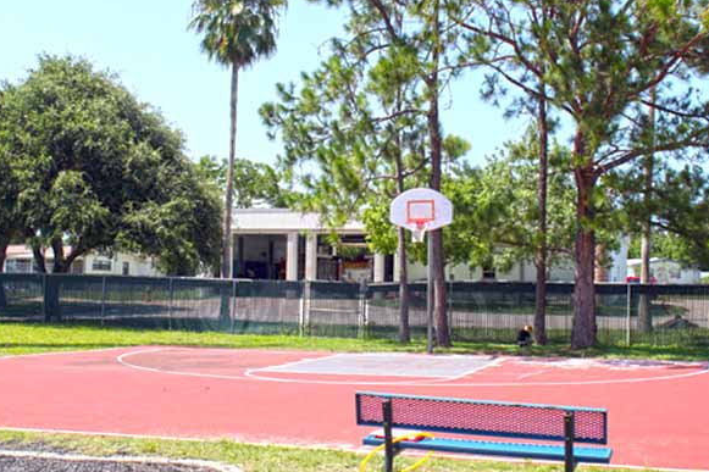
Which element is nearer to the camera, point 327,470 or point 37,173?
point 327,470

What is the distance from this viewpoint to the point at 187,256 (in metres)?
34.0

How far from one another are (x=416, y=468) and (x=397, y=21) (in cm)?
1796

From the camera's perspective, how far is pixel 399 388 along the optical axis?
554 inches

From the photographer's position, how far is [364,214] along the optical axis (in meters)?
39.6

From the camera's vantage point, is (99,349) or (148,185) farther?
(148,185)

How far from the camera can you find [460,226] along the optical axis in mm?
21761

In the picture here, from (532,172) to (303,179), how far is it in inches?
628

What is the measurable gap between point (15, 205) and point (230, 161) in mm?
9403

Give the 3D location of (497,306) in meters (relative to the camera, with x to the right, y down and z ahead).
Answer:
(4.21, 2.09, 24.73)

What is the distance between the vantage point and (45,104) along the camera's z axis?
34.9m

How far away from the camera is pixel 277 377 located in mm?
15575

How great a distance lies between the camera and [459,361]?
19.2m

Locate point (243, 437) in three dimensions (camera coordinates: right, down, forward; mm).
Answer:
(-1263, 2290, 9530)

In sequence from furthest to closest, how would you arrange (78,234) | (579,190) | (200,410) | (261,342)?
(78,234) → (261,342) → (579,190) → (200,410)

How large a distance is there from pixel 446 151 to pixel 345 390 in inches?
480

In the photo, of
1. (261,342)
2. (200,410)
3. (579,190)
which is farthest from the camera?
(261,342)

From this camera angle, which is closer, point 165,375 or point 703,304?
point 165,375

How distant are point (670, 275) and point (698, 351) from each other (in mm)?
47977

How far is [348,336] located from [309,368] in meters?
9.85

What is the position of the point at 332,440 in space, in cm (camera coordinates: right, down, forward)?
(-24, 228, 931)

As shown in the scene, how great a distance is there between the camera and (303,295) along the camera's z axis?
27474 mm

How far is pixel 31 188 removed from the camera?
105 ft
